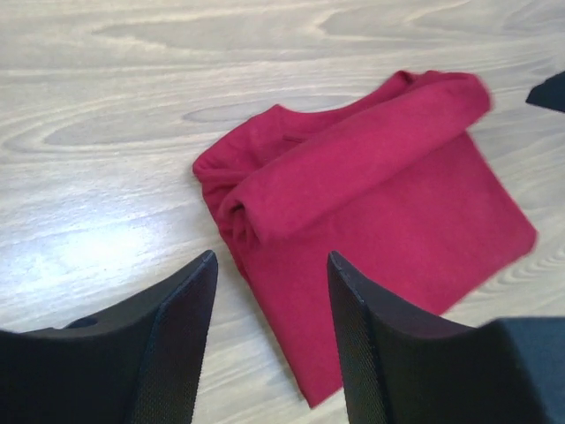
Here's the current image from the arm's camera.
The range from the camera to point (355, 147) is 24.4 cm.
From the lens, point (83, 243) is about 23.5 cm away.
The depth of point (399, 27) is 34.7 cm.
